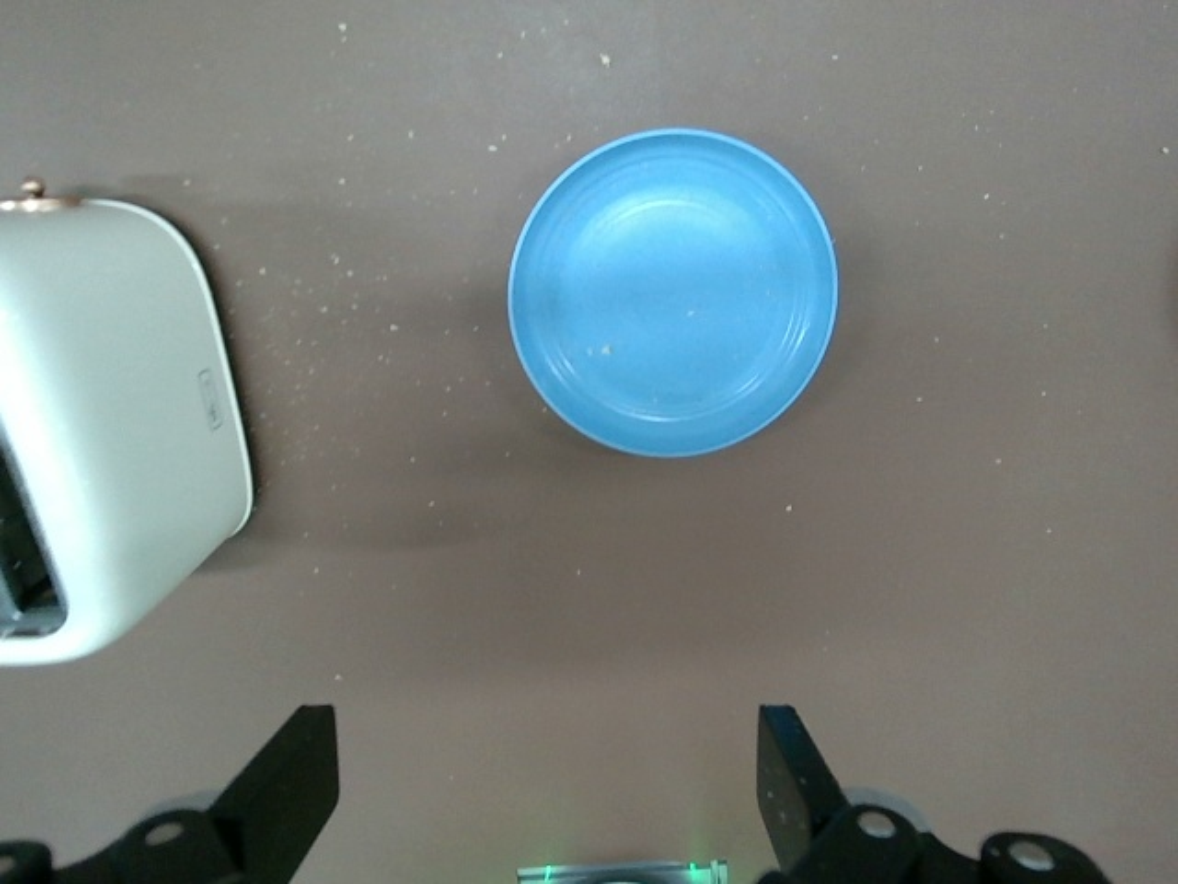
After spinning the image half a turn, is the white toaster on the left-hand side? no
If you swept your gaze across the photo from one side edge to the other, which edge, right or left, should you start from to reach the white toaster as late as possible? right
